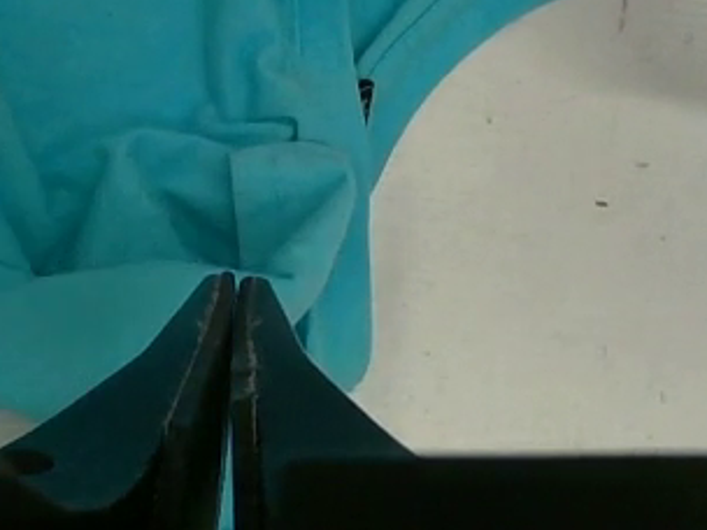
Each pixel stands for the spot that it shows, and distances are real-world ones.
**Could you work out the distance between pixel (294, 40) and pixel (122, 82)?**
5.4 cm

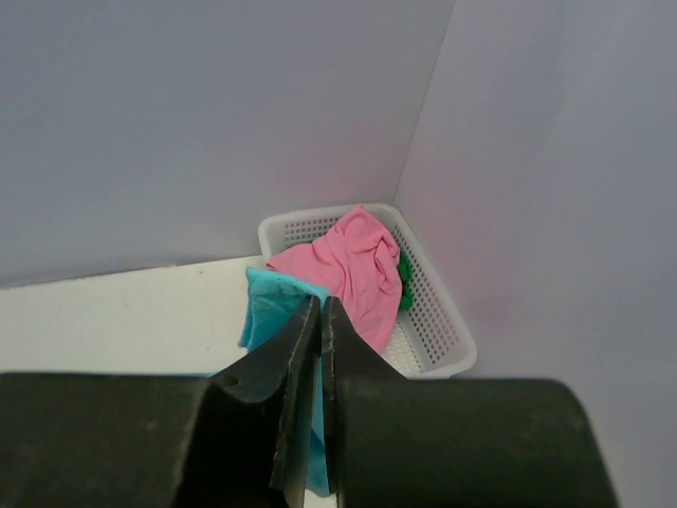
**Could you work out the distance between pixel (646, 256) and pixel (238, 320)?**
56.9 cm

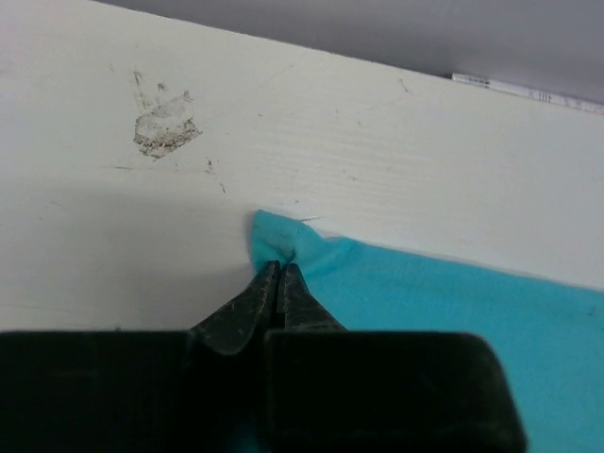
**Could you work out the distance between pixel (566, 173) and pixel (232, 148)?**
16.8 cm

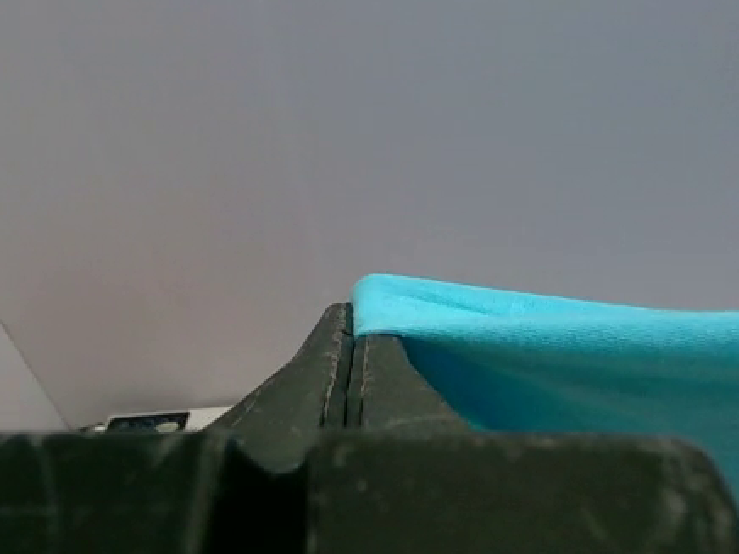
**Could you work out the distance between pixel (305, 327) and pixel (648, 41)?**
47.7 cm

